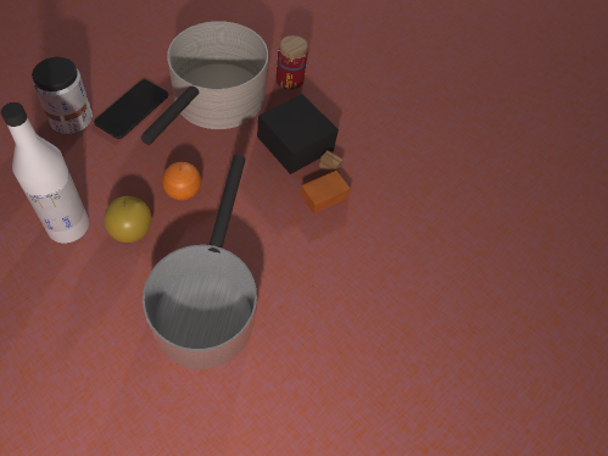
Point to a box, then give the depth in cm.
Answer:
(296, 133), 102.5 cm

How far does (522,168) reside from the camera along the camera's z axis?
112.1cm

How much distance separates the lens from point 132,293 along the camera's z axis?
0.894 metres

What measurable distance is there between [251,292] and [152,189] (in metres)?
0.304

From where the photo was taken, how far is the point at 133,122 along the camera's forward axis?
107.2 centimetres

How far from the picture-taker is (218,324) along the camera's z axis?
880 mm

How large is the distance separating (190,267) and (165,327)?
4.11 inches

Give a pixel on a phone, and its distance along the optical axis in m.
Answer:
(130, 109), 1.089 m

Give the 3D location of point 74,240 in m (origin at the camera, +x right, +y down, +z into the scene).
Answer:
(-0.408, 0.024, 0.930)

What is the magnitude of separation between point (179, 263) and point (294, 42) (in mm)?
528

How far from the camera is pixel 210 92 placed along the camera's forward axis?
3.281 feet

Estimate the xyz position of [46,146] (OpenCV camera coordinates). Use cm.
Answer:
(-38.1, -11.9, 76.3)

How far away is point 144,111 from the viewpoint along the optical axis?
1090mm

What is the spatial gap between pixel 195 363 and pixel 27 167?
38.4 centimetres

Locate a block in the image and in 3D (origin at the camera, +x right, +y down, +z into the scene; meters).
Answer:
(324, 192), at (0.035, -0.066, 1.007)

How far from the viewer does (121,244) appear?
3.075 feet

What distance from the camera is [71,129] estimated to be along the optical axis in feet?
3.396
